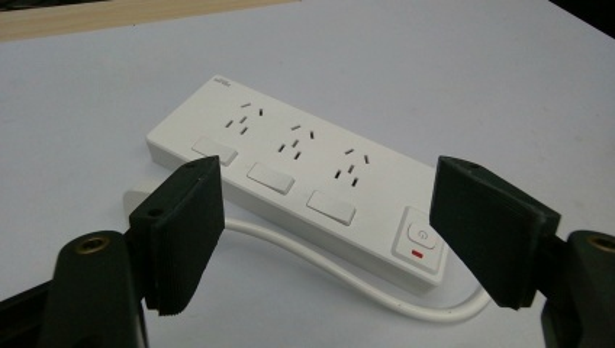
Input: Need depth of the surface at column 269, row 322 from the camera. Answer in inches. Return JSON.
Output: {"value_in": 7.2}
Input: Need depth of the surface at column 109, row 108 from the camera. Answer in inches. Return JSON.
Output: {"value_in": 10.3}
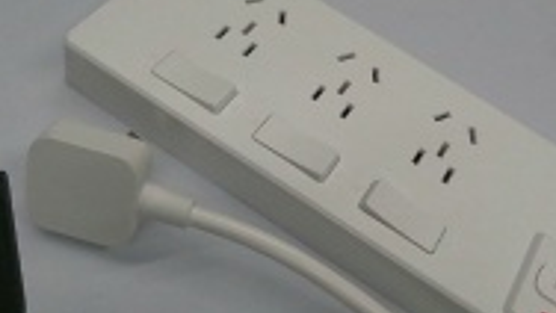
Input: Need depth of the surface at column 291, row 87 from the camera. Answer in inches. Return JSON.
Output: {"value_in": 9.6}
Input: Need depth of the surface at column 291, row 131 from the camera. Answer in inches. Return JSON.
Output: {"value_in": 9.1}
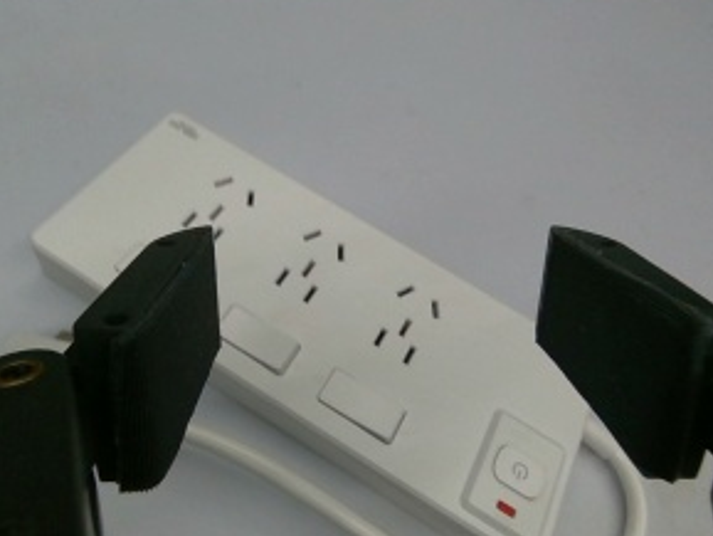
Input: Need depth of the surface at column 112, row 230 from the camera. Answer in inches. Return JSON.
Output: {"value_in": 8.0}
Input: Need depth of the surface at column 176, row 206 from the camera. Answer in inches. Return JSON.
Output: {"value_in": 8.5}
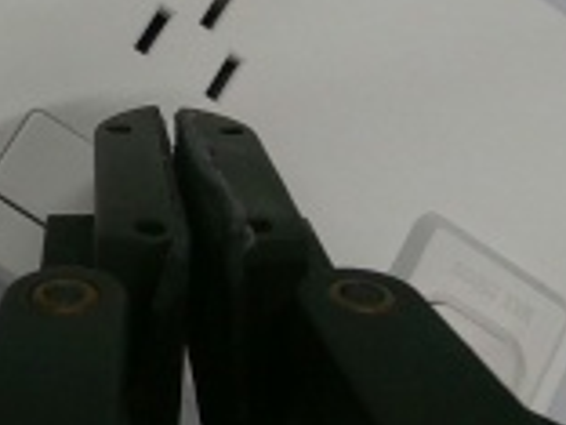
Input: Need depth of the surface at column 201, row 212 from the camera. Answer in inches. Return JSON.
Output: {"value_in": 3.4}
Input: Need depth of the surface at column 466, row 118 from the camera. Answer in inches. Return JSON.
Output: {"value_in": 5.3}
